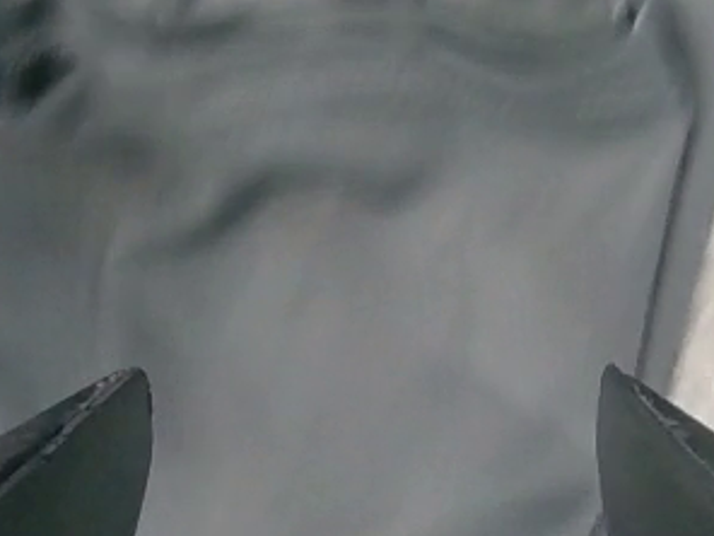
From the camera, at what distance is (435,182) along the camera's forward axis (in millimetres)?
238

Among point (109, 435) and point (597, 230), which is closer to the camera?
point (109, 435)

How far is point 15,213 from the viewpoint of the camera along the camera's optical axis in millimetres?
301

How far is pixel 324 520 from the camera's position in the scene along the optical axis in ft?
0.86

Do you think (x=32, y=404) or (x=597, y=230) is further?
(x=32, y=404)

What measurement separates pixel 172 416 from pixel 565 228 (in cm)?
13.0

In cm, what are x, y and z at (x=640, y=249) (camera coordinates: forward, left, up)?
(21.7, -6.6, 0.4)

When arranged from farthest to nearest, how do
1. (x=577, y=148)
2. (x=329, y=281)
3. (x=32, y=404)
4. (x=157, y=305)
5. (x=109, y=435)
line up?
(x=32, y=404), (x=157, y=305), (x=329, y=281), (x=577, y=148), (x=109, y=435)

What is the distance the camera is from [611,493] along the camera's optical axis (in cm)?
13.4

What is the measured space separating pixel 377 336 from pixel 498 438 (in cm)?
4.1

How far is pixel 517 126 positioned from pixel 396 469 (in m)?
0.10

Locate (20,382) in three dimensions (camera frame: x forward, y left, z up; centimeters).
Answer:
(30.8, 10.7, -3.7)

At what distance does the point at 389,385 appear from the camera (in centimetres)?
24.9

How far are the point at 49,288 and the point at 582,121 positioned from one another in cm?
17.2

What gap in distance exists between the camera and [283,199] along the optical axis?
25.8cm

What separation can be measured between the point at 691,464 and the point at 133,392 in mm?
80

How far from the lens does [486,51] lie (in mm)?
229

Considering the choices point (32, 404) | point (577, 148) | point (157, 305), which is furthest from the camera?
point (32, 404)

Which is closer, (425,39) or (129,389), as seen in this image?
(129,389)

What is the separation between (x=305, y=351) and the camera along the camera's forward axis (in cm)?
26.0

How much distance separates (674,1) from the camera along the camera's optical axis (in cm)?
20.9

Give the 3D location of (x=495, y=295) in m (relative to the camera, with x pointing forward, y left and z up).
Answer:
(0.234, -0.035, -0.007)
